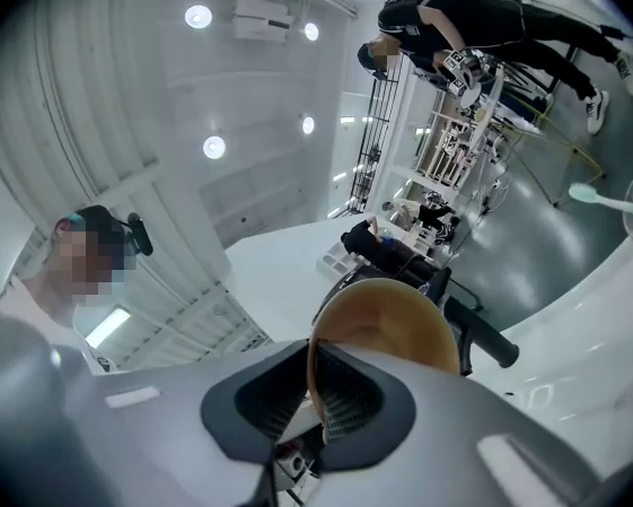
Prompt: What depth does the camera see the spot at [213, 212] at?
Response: The range from the camera to the spot at [213, 212] is 5.11 metres.

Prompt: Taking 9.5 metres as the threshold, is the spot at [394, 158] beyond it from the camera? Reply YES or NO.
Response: NO

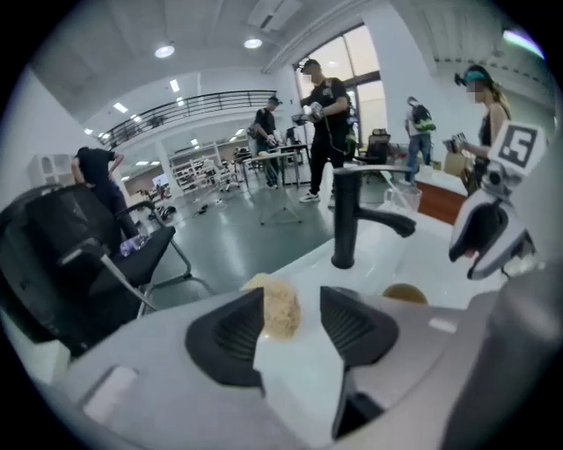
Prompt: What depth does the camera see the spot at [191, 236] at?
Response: The range from the camera to the spot at [191, 236] is 1.44 metres.

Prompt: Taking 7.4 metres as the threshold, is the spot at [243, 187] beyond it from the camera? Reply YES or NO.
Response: NO

